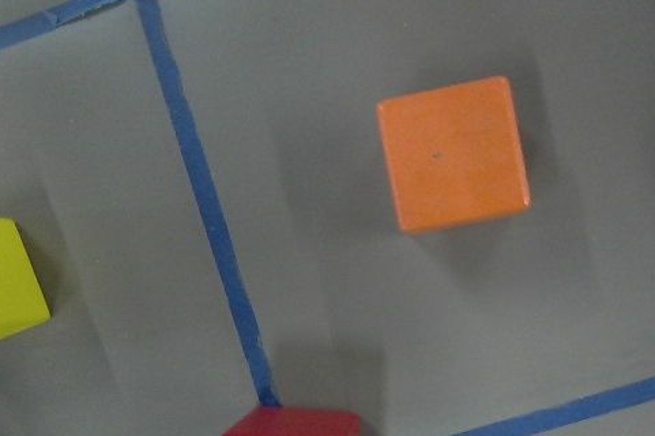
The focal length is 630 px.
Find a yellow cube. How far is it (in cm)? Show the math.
Pixel: (6, 300)
Endpoints: (9, 220), (9, 334)
Apparent size = 334 - 220 = 114 px
Physical size ≈ 5.1 cm
Depth = focal length · physical size / apparent size = 630 · 5.1 / 114 = 28.2 cm
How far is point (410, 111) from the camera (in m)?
0.228
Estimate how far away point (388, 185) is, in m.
0.277
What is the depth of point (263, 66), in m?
0.275
